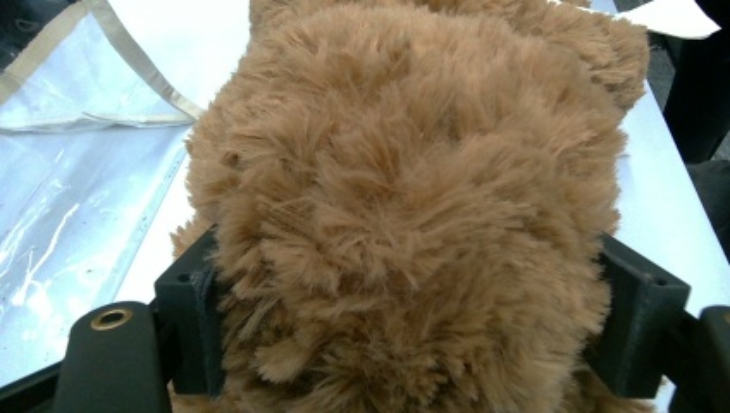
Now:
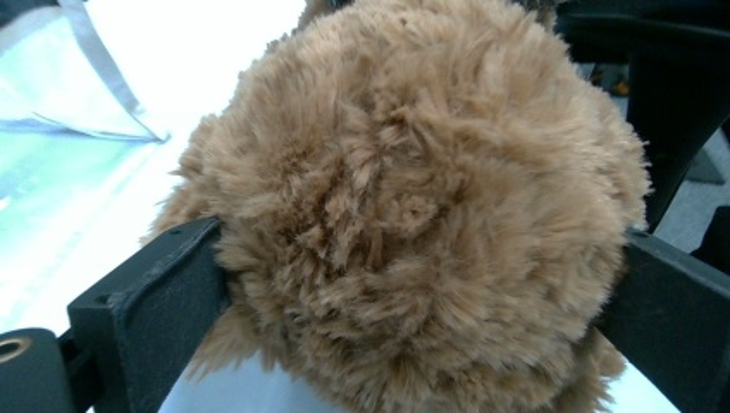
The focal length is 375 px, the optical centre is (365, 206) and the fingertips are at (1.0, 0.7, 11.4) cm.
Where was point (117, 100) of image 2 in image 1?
[154, 90]
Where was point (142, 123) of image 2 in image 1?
[179, 108]
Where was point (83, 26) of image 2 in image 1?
[111, 24]
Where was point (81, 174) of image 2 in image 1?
[136, 164]
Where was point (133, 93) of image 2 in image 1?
[167, 80]
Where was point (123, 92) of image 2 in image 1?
[158, 80]
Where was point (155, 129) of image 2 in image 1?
[192, 112]
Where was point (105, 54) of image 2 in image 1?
[136, 47]
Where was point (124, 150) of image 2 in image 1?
[168, 136]
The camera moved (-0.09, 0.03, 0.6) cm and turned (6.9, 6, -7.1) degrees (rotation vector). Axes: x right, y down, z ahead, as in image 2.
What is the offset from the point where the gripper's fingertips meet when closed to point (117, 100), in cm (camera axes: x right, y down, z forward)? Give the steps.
Same point in image 1: (154, 90)
Lens distortion: small
Without the rotation = (154, 90) rotated by (-6.9, -6, 7.1) degrees = (122, 104)
Disparity in x = 122 - 117 = 5 px, too small to triangulate
Depth ~ 23.0 cm
Right of the camera = (x - centre x) * depth / focal length = (117 - 365) * 23.0 / 375 = -15.2 cm
Down from the camera = (y - centre y) * depth / focal length = (100 - 206) * 23.0 / 375 = -6.5 cm
Offset = (right, down, depth) - fingertips = (-15.2, -6.5, 23.0) - (1.0, 0.7, 11.4) = (-16.2, -7.2, 11.6) cm
Between the fingers? no
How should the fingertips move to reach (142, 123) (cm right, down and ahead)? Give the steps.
Same point in image 1: (179, 108)
Lens distortion: small
Without the rotation = (179, 108) rotated by (-6.9, -6, 7.1) degrees = (145, 126)
Disparity in x = 145 - 142 = 3 px, too small to triangulate
Depth ~ 24.8 cm
Right of the camera ~ -14.9 cm
Down from the camera ~ -5.6 cm
Offset = (right, down, depth) - fingertips = (-14.9, -5.6, 24.8) - (1.0, 0.7, 11.4) = (-15.9, -6.3, 13.4) cm
Between the fingers? no
